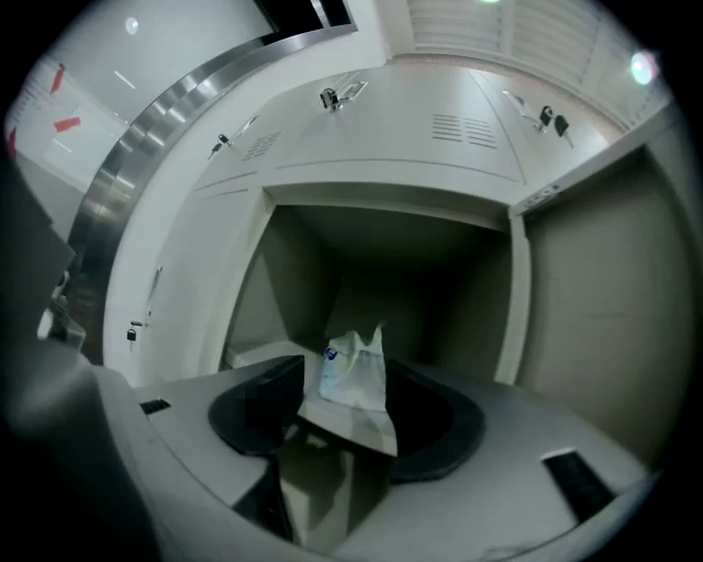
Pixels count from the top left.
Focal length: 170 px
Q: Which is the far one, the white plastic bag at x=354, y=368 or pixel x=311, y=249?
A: Pixel x=311, y=249
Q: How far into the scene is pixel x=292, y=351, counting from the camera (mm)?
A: 293 mm
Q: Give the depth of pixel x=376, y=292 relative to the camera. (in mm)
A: 506 mm
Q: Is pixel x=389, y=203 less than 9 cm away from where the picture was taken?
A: No
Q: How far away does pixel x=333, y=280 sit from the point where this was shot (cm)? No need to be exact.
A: 48 cm
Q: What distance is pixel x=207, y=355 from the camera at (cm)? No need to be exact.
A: 14 cm
